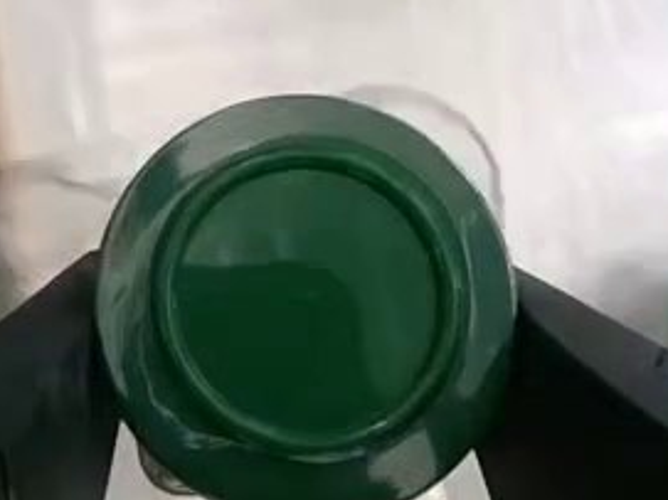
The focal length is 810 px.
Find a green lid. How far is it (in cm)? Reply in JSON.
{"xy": [309, 282], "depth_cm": 8.7}
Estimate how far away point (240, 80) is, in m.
0.343
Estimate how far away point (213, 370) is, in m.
0.085
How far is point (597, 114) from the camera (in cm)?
34.6
